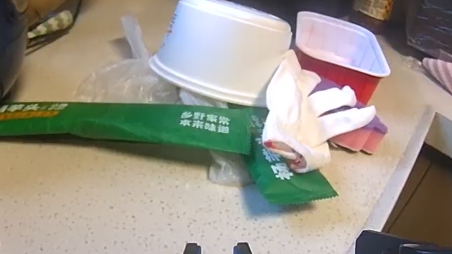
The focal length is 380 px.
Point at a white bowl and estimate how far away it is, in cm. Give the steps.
Pixel: (221, 51)
Edge pixels: (169, 28), (274, 70)
Span in the image = sqrt((274 - 169)**2 + (70 - 28)**2) = 113 px
Physical span ~ 10.8 cm
Distance from the camera = focal length * physical span / span in the image = 380 * 10.8 / 113 = 36.3 cm
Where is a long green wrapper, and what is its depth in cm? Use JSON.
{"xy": [204, 127], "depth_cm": 30.6}
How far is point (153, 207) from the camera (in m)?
0.281
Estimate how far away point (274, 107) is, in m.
0.303
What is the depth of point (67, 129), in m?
0.298
